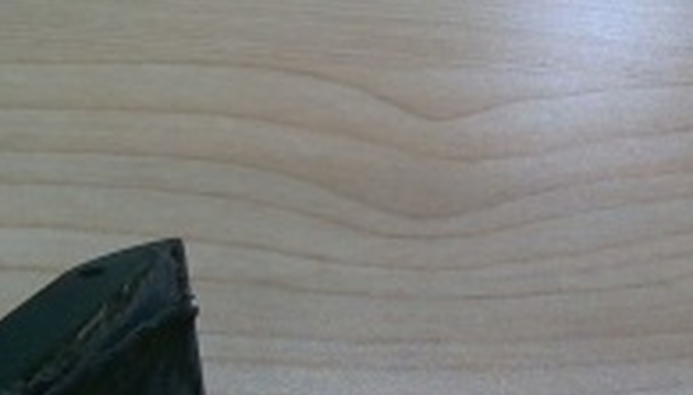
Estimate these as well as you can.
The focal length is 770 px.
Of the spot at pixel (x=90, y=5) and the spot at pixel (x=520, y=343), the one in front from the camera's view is the spot at pixel (x=520, y=343).
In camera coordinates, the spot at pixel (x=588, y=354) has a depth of 118 millimetres.
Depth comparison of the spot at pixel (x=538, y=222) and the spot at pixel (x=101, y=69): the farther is the spot at pixel (x=101, y=69).
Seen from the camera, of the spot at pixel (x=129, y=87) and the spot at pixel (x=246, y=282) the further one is the spot at pixel (x=129, y=87).
